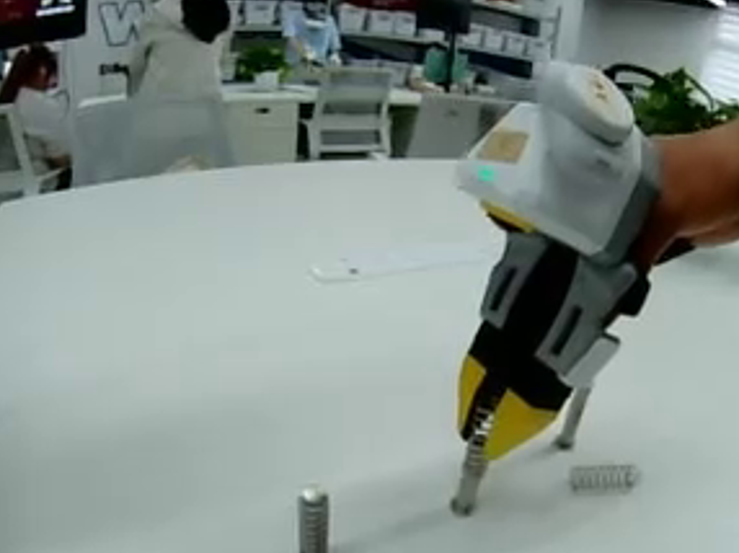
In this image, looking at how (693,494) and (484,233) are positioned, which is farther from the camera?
(484,233)

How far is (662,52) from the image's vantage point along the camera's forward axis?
19.004 feet

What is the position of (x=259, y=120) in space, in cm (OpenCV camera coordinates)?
(-61.7, -88.9, 295.4)

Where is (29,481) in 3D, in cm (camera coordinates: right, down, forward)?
(-23.8, 12.8, 30.5)

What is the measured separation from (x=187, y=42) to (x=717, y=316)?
6.945 feet

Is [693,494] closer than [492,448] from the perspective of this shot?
No

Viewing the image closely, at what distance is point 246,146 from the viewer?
2.979 metres

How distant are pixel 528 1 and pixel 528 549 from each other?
7152 mm

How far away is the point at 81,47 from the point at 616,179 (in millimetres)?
6303

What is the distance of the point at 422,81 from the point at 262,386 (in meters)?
4.217

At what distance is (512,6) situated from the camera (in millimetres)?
5949

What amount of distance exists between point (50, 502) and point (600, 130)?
371 mm

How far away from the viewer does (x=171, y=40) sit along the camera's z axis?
79.32 inches

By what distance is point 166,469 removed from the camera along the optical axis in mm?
334

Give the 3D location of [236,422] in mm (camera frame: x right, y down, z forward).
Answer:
(-100, 105, 386)

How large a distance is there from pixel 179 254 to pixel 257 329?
9.09 inches

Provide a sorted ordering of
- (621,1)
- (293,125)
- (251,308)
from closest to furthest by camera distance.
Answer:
(251,308) → (293,125) → (621,1)

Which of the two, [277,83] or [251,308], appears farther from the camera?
[277,83]

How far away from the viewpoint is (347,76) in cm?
307.5

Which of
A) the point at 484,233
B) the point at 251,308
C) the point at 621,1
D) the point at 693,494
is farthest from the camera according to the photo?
the point at 621,1

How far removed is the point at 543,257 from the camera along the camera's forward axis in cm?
27.7

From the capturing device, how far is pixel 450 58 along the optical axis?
13.645 feet

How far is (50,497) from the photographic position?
29.6 cm
